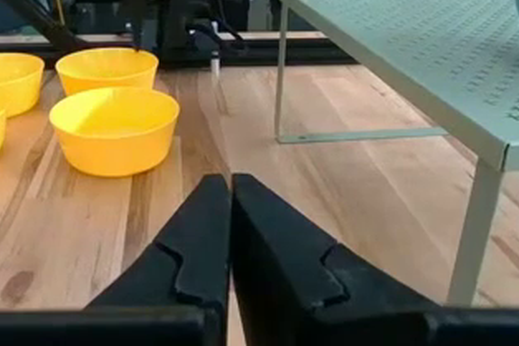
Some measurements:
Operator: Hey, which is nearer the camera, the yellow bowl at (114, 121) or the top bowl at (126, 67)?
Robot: the yellow bowl
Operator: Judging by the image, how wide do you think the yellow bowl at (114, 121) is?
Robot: 10.1 cm
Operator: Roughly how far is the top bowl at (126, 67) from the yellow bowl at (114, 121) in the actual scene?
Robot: 12.0 cm
